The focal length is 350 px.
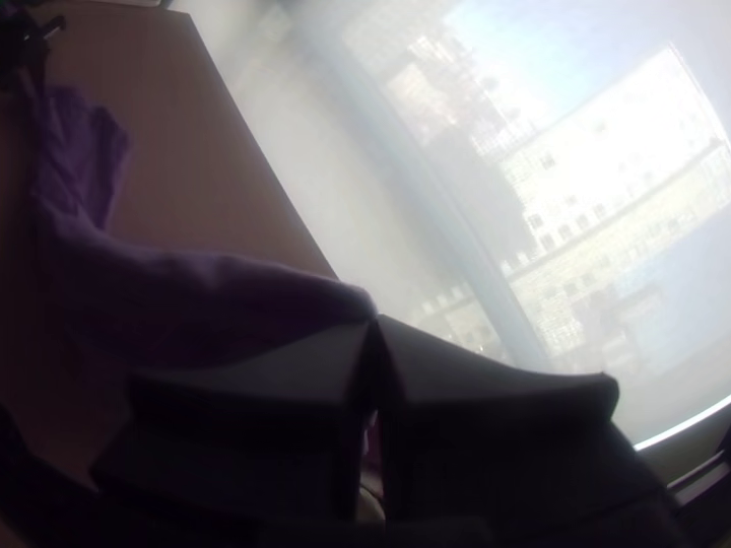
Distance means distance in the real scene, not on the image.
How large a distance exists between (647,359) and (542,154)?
0.492 metres

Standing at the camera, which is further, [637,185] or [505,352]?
[505,352]

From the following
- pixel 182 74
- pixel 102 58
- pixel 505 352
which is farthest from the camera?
pixel 505 352

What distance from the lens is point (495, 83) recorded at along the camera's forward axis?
0.543 meters

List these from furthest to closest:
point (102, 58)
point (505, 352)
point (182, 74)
1. point (505, 352)
2. point (182, 74)
3. point (102, 58)

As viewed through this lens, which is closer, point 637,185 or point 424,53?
point 637,185

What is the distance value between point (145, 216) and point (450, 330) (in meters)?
0.610

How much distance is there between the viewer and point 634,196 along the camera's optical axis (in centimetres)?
48.9

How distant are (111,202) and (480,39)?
0.677 metres

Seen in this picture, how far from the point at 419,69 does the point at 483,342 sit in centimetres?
58.0

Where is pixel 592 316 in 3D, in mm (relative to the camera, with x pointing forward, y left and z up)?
(586, -447, -97)

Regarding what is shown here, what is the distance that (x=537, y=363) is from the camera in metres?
0.668

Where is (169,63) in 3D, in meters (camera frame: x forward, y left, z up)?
(0.525, 0.405, 0.409)

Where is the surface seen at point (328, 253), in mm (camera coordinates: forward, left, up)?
(765, 81, 45)

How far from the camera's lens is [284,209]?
2.031ft

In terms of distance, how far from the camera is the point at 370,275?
2.487ft

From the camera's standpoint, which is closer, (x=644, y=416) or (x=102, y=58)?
(x=102, y=58)

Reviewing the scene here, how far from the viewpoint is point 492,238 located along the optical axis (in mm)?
637

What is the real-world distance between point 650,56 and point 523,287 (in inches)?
21.05

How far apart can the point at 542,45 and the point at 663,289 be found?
1.737 feet

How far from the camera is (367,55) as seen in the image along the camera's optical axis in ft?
2.062

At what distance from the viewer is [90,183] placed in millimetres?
341

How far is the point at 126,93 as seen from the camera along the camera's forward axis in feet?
1.401
